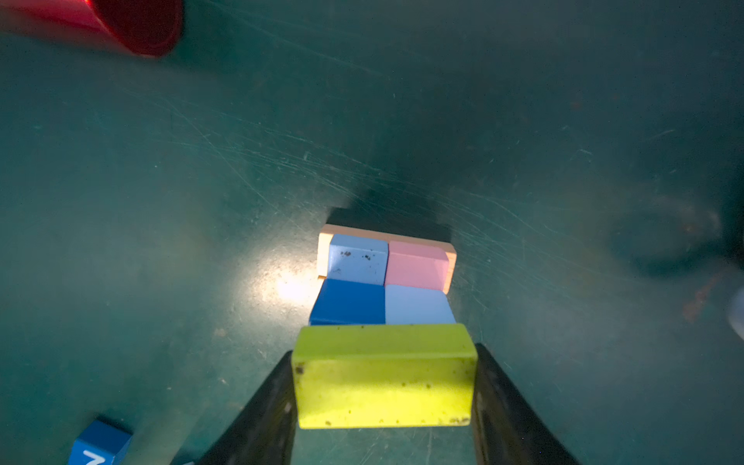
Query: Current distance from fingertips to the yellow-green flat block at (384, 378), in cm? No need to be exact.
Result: 1
